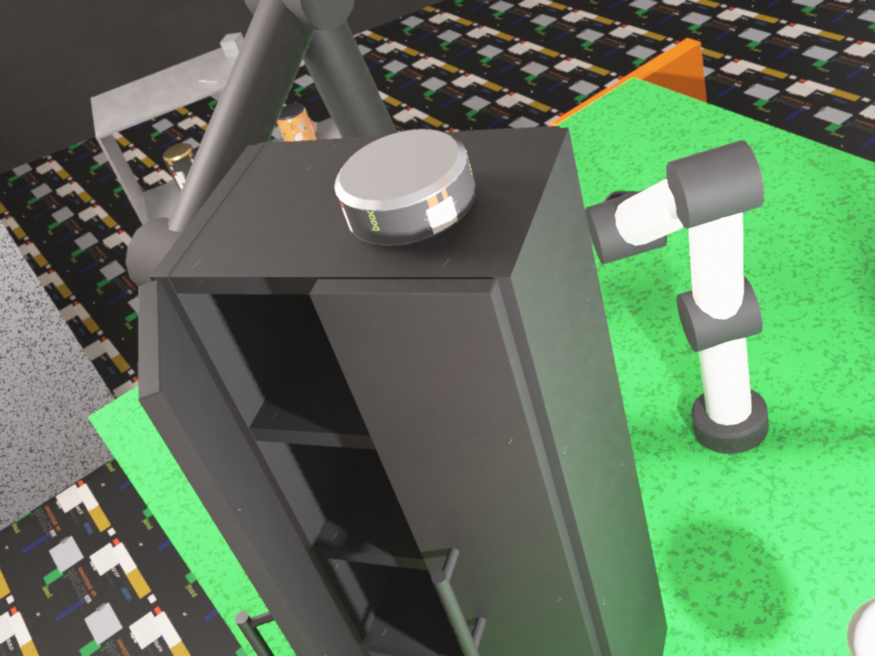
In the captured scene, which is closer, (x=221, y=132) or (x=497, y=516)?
(x=497, y=516)

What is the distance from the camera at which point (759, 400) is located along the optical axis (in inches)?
48.12

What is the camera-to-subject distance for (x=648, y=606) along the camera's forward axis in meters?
0.976

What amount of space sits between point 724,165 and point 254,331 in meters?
0.464

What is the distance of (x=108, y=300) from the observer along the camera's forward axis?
331.4cm

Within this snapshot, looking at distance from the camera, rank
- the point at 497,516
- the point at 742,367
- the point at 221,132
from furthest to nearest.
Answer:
the point at 742,367
the point at 221,132
the point at 497,516

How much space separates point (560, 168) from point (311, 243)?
168 millimetres

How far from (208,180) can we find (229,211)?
369mm

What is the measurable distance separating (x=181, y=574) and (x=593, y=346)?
1831mm

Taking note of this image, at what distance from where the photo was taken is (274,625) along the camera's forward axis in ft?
3.937

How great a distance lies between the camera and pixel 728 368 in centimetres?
114.9

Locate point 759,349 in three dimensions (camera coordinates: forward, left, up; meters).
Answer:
(1.332, -0.411, -0.027)

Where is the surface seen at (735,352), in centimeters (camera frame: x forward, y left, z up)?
(113.6, -32.4, -2.6)

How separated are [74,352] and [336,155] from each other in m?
1.973

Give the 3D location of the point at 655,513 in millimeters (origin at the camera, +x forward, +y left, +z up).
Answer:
(1183, -247, -210)

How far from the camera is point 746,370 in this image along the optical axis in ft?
3.825

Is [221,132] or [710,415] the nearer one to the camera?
[221,132]

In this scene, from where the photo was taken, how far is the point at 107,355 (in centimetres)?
308.8

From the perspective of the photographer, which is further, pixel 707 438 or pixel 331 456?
pixel 707 438

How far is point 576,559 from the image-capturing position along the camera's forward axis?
0.763 metres

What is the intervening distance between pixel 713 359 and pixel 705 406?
0.109 m

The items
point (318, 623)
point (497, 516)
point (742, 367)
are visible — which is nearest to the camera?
point (497, 516)

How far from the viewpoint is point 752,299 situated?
109.7cm
